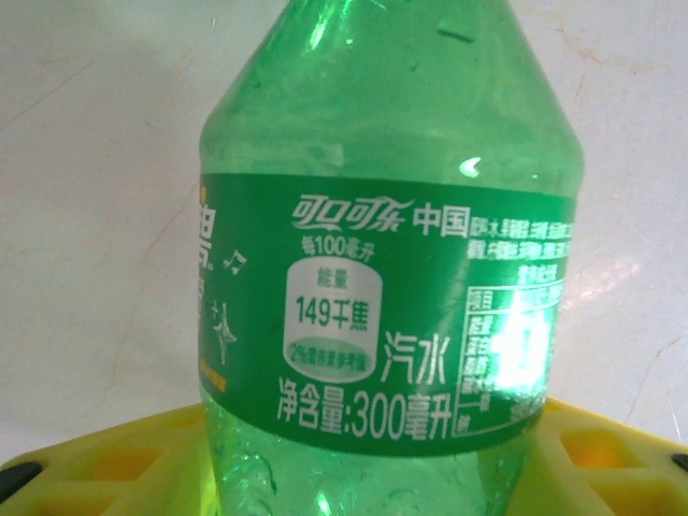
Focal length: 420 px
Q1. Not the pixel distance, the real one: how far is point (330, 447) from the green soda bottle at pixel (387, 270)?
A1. Estimated: 1.1 inches.

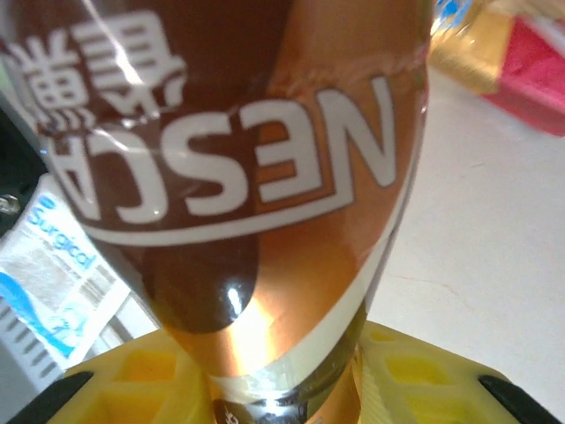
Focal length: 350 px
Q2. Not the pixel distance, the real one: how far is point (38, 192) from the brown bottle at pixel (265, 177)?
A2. Estimated: 10.2 inches.

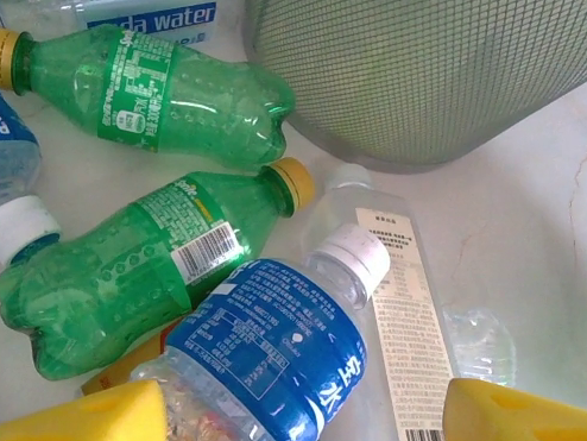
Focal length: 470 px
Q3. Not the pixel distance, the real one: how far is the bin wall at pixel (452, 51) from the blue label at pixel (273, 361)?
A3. Estimated: 6.3 inches.

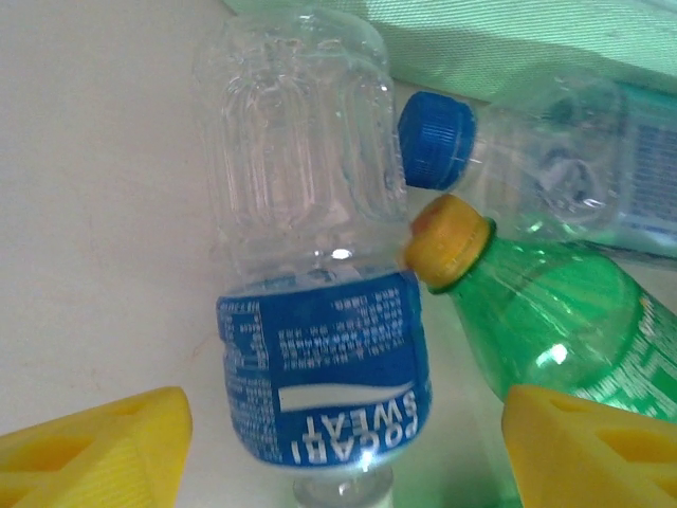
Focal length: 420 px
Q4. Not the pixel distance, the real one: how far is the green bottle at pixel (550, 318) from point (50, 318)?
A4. Estimated: 6.7 inches.

